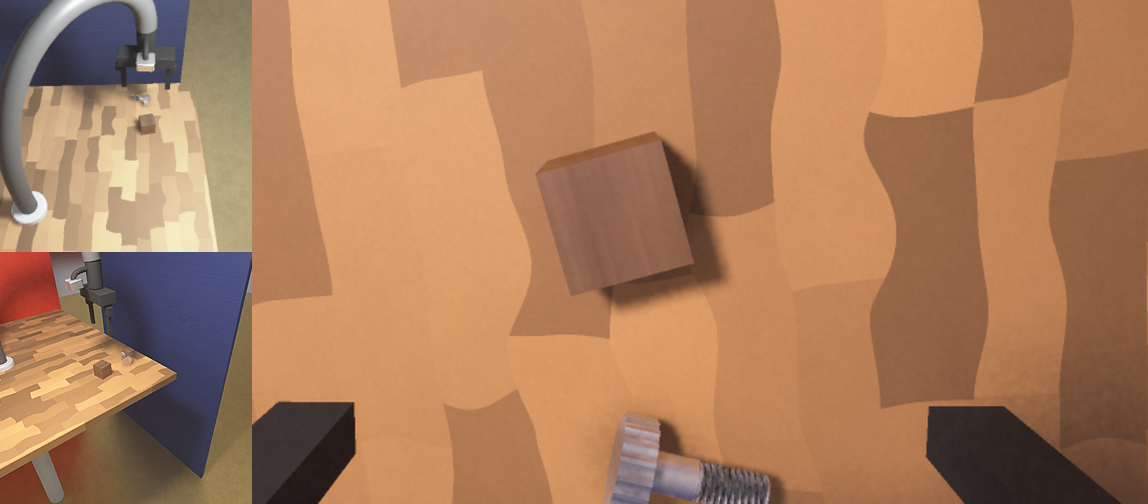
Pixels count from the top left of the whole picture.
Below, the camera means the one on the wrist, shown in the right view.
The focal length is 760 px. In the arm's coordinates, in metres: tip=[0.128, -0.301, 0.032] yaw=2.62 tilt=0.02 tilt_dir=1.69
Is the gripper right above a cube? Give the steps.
Cube: pixel (614, 214)
Spot straight below the gripper: (630, 266)
Offset right in the image ≈ -0.006 m
Offset up in the image ≈ 0.018 m
Image right, in the arm's axes = (cos(yaw), sin(yaw)) = (cos(2.62), sin(2.62)) = (-0.867, 0.498)
Image up, in the arm's axes = (-sin(yaw), cos(yaw)) = (-0.498, -0.867)
Move = offset right × image right + offset up × image up = -0.006 × (-0.867, 0.498) + 0.018 × (-0.498, -0.867) = (-0.004, -0.019) m
New position = tip + move = (0.128, -0.301) + (-0.004, -0.019) = (0.124, -0.320) m
Length of the move = √((-0.004)² + (-0.019)²) = 0.019 m
Lined up (within 0.02 m)? 0.019 < 0.02, so yes
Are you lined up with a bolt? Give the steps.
Bolt: pixel (672, 473)
Spot straight below the gripper: (630, 266)
Offset right in the image ≈ 0.017 m
Offset up in the image ≈ -0.085 m
Image right, in the arm's axes = (cos(yaw), sin(yaw)) = (cos(2.62), sin(2.62)) = (-0.867, 0.498)
Image up, in the arm's axes = (-sin(yaw), cos(yaw)) = (-0.498, -0.867)
Move = offset right × image right + offset up × image up = 0.017 × (-0.867, 0.498) + (-0.085) × (-0.498, -0.867) = (0.028, 0.082) m
New position = tip + move = (0.128, -0.301) + (0.028, 0.082) = (0.156, -0.219) m
Length of the move = √(0.028² + 0.082²) = 0.087 m
Lined up (within 0.02 m)? 0.087 ≥ 0.02, so no
